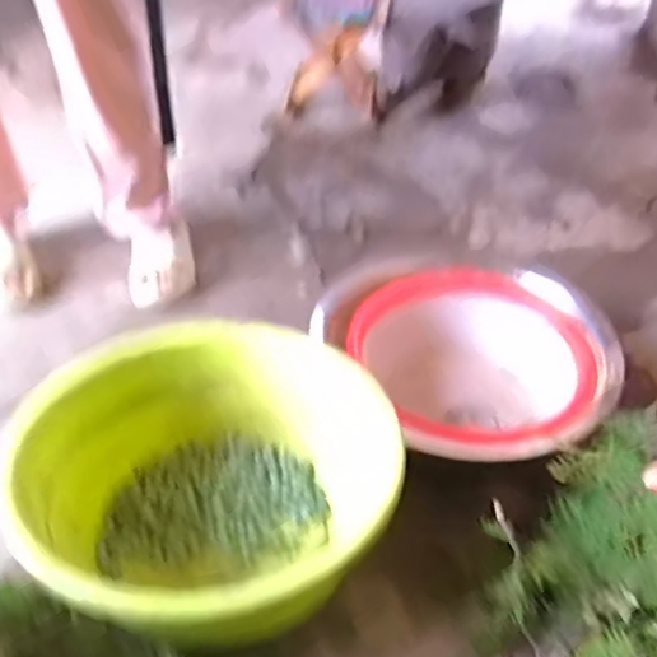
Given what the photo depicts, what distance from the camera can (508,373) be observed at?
1.173 metres

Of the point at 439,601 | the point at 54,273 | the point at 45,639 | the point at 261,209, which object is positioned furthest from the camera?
the point at 261,209

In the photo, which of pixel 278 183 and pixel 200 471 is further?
pixel 278 183

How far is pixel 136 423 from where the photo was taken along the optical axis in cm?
101.9

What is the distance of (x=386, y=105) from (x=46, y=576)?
142.8 centimetres

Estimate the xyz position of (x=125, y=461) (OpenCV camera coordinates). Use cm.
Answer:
(-27.7, 18.7, 100.4)

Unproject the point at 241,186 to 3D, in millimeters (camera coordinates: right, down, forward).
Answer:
(-183, -292, 1659)

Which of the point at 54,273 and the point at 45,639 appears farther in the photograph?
the point at 54,273

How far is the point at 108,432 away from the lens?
996 millimetres

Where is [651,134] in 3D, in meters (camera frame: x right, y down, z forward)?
(0.800, -0.466, 1.873)

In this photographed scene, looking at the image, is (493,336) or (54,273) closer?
(493,336)

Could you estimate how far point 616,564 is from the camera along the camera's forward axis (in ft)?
2.792

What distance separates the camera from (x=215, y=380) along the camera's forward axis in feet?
3.515

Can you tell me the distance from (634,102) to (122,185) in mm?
1266

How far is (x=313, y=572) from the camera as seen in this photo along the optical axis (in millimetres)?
734

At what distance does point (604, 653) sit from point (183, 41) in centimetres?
200.5

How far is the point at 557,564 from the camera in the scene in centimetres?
87.4

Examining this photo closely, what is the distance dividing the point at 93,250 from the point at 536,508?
36.03 inches

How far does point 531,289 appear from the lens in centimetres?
120.0

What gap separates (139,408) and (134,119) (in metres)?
0.503

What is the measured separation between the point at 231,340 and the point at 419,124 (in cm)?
95.1

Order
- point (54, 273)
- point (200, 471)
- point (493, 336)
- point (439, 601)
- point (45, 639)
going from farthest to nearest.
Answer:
point (54, 273) → point (493, 336) → point (200, 471) → point (439, 601) → point (45, 639)

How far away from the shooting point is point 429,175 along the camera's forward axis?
1751 mm
